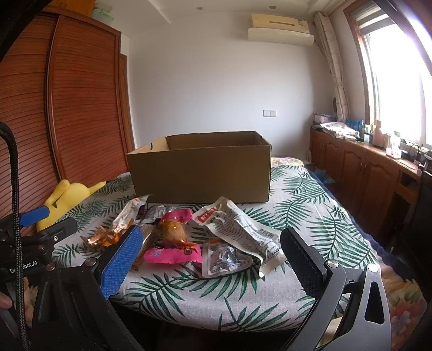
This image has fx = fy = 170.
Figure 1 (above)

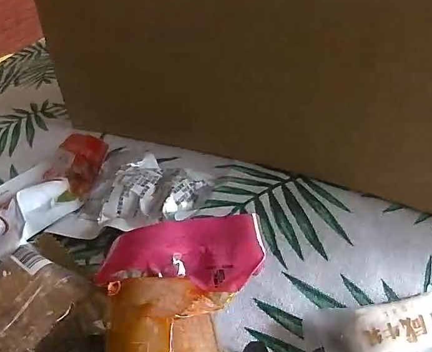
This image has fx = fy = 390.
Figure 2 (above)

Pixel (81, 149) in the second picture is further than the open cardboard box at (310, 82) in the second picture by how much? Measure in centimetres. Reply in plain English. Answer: The depth of pixel (81, 149) in the second picture exceeds that of the open cardboard box at (310, 82) in the second picture by 3.2 cm.
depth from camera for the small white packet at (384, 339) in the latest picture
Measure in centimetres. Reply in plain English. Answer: The camera is separated from the small white packet at (384, 339) in the latest picture by 11.3 cm.
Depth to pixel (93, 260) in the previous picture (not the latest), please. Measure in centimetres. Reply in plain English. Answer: Seen from the camera, pixel (93, 260) in the previous picture (not the latest) lies at a depth of 6.2 cm.
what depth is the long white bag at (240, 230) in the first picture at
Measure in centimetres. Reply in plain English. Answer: The camera is separated from the long white bag at (240, 230) in the first picture by 23.3 cm.
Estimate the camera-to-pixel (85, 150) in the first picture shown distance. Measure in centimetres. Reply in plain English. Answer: Pixel (85, 150) in the first picture shown is at a depth of 85.2 cm.
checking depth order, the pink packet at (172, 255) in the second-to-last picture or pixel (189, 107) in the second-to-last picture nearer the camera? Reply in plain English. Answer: Of the pink packet at (172, 255) in the second-to-last picture and pixel (189, 107) in the second-to-last picture, nearest the camera position is the pink packet at (172, 255) in the second-to-last picture.
